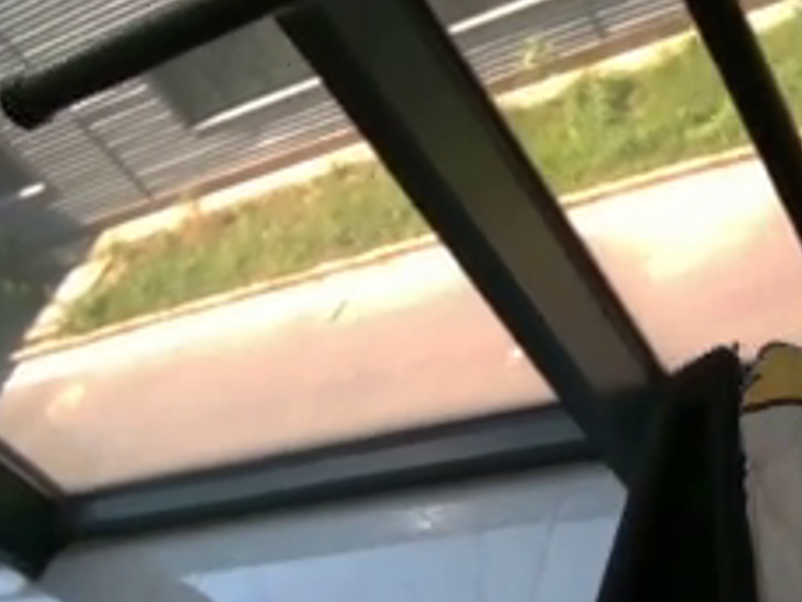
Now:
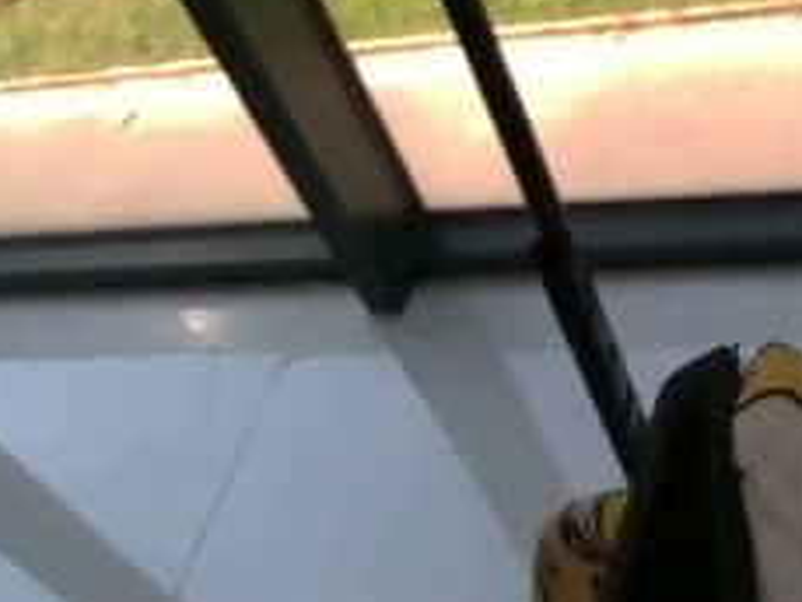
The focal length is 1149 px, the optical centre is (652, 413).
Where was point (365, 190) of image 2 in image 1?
[602, 355]
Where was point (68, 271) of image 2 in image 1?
[334, 471]
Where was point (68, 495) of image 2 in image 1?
out of view
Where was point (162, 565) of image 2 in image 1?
out of view
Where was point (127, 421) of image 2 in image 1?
out of view
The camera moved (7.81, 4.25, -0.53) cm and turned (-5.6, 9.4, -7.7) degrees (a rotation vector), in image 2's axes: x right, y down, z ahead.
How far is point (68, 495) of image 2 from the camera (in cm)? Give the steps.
Match in image 1: out of view, so can't triangulate
Estimated depth: about 135.2 cm
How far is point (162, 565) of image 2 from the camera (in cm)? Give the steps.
Match in image 1: out of view, so can't triangulate
Estimated depth: about 127.7 cm
